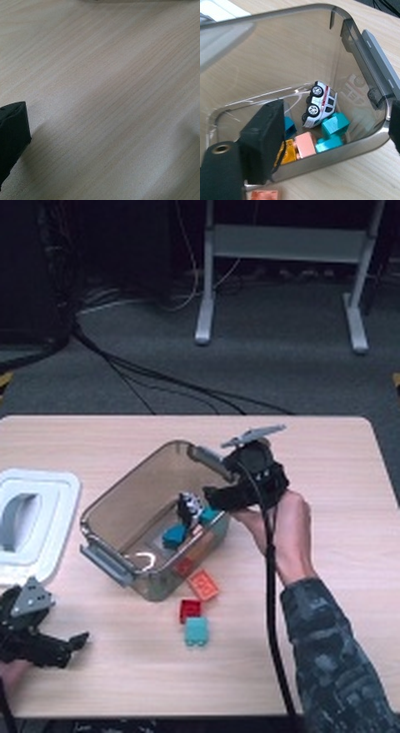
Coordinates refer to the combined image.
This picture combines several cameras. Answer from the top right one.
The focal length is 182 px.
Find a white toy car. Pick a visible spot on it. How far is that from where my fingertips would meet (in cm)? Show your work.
Where the fingertips would meet: pixel (335, 110), depth: about 11.2 cm
White toy car: pixel (320, 102), depth: about 23.8 cm
Ahead = object depth - fingertip depth = 23.8 - 11.2 = 12.6 cm
Right of the fingertips: about -1.0 cm
Down from the fingertips: about -0.3 cm
Distance = sqrt(ahead^2 + right^2 + down^2) = sqrt(12.6^2 + (-1.0)^2 + (-0.3)^2) = 12.6 cm
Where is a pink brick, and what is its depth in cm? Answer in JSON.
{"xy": [305, 144], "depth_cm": 22.0}
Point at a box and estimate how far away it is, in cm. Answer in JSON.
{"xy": [362, 42], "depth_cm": 17.6}
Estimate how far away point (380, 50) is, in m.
0.19
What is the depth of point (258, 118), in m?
0.08
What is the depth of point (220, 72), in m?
0.24
